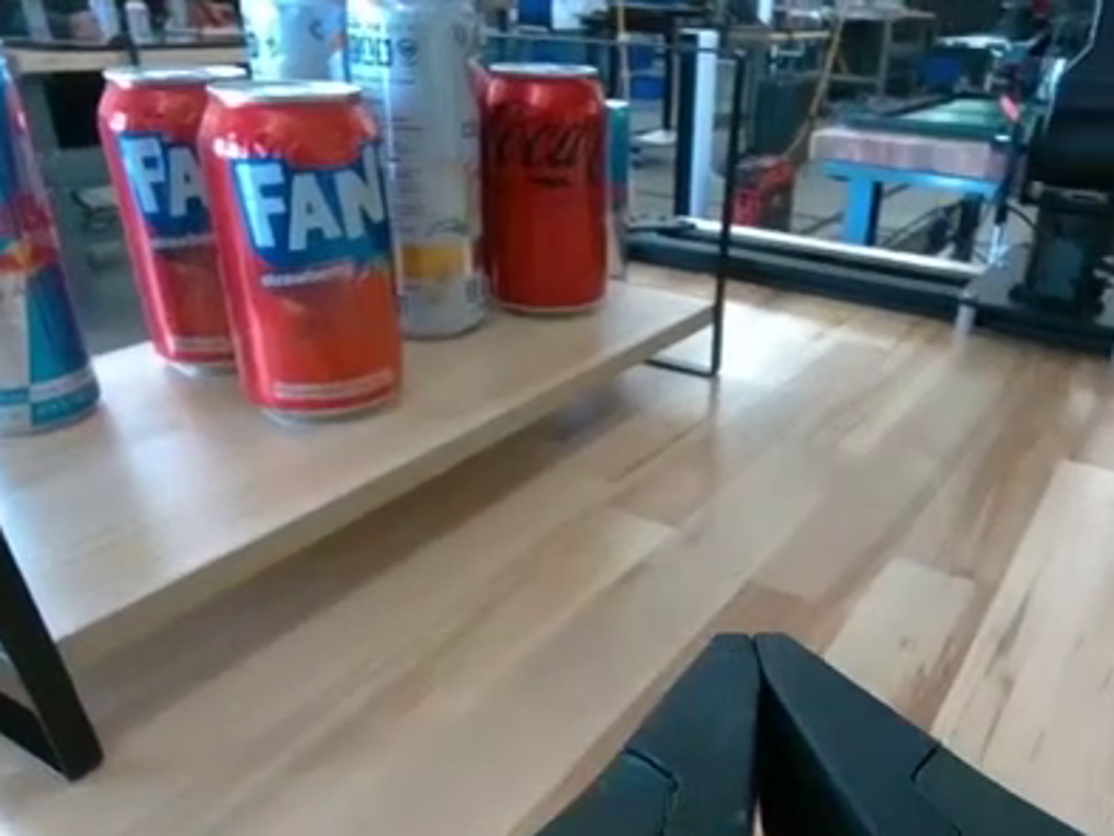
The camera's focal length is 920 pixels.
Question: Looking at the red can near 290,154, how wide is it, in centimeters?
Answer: Roughly 6.1 cm.

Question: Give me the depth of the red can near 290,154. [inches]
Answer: Roughly 12.3 in.

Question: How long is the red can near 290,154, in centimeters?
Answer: Roughly 11.8 cm.

